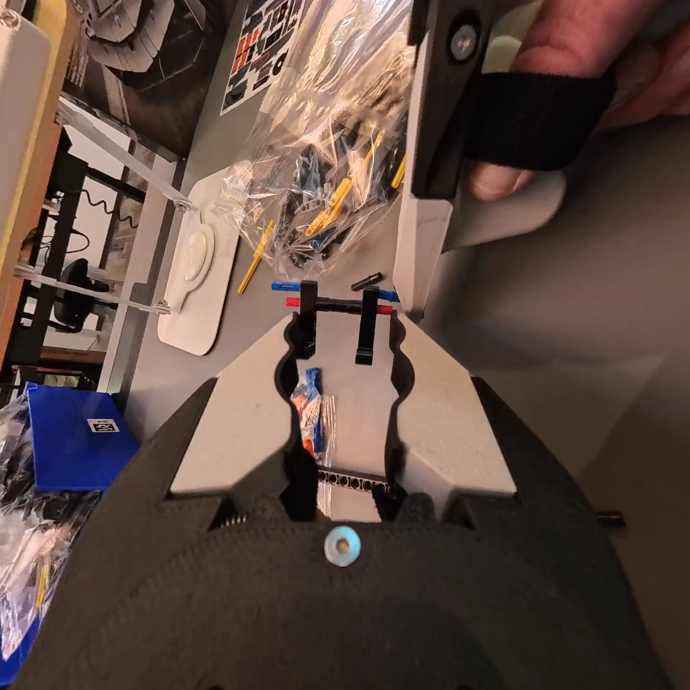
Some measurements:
the spot at pixel (x=675, y=636) range from camera = 9.5 cm
the spot at pixel (x=170, y=169) range from camera = 49.7 cm
the spot at pixel (x=115, y=230) range from camera = 367.4 cm
the spot at pixel (x=202, y=97) range from camera = 44.2 cm
